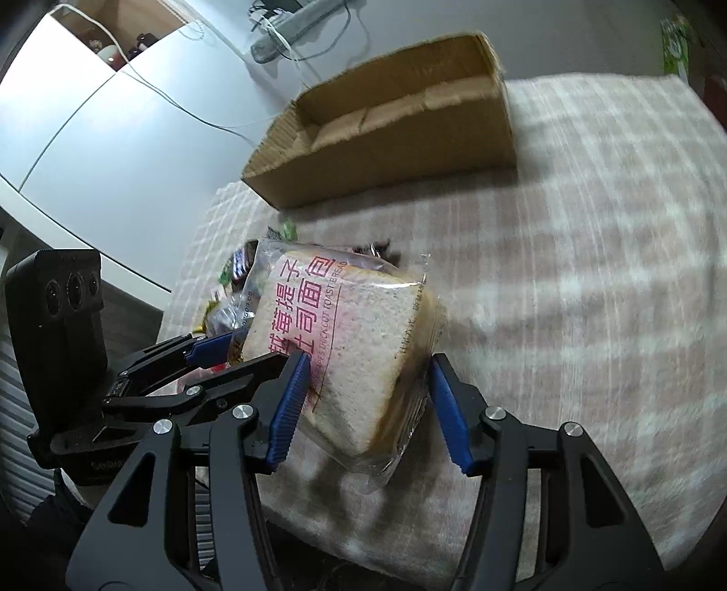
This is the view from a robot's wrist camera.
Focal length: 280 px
Of the two, point [142, 288] and point [517, 425], the one nearest the camera is point [517, 425].
In this image, the depth of point [376, 400] is roughly 0.100 m.
The depth of point [238, 91] is 0.542 m.
Measured in 3D, the distance from point [376, 400] to point [338, 244] is 0.154 m.
Point [202, 194] appears at a camera distance of 0.495 m.
Point [231, 438] has a depth from the camera of 0.061 m.
